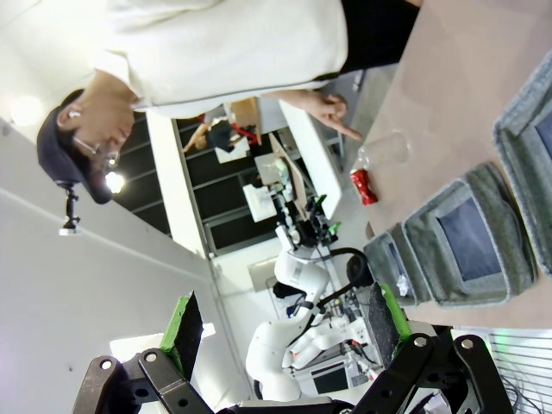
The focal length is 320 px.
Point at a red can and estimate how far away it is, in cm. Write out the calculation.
Position in the image: (359, 176)
Edge pixels: (356, 169), (370, 204)
Apparent size = √((370 − 356)² + (204 − 169)²) = 38 px
Real size ≈ 12.0 cm
Distance = focal length × real size / apparent size = 320 × 12.0 / 38 = 101.1 cm
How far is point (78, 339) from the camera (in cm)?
172.4
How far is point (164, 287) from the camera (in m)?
3.436
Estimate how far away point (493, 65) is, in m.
0.346
